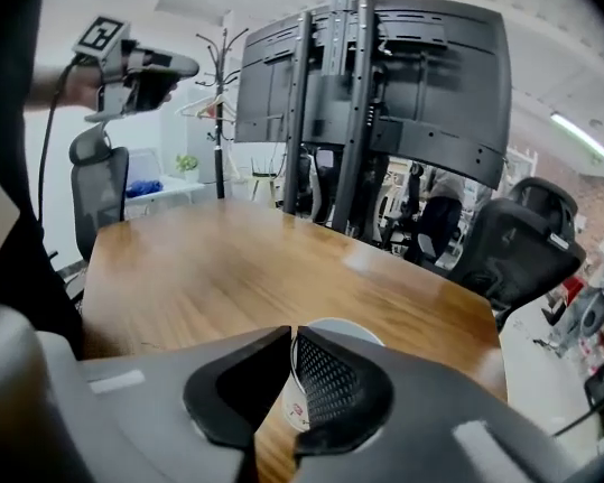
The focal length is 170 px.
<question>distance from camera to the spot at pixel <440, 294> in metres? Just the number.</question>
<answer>0.282</answer>
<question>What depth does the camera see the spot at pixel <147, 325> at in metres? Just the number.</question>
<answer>0.157</answer>
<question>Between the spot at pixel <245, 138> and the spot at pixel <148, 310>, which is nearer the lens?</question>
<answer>spot at pixel <148, 310></answer>
